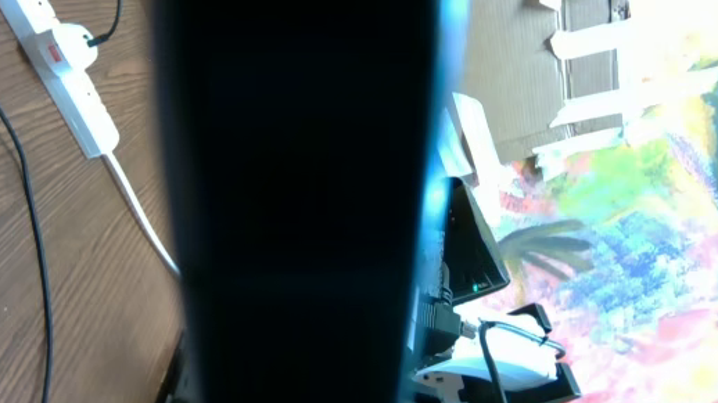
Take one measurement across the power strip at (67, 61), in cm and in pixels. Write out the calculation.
Real size: about 6.6 cm
Endpoints: (41, 76), (92, 47)
Size in pixels = sqrt((92 - 41)^2 + (76 - 47)^2) = 59 px
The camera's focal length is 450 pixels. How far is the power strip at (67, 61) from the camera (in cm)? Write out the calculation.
Distance = focal length * real size / size in pixels = 450 * 6.6 / 59 = 50.3 cm
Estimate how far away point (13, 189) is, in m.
0.423
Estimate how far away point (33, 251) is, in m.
0.427
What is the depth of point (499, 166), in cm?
97.6
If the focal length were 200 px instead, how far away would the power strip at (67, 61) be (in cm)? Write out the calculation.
Distance = focal length * real size / size in pixels = 200 * 6.6 / 59 = 22.4 cm
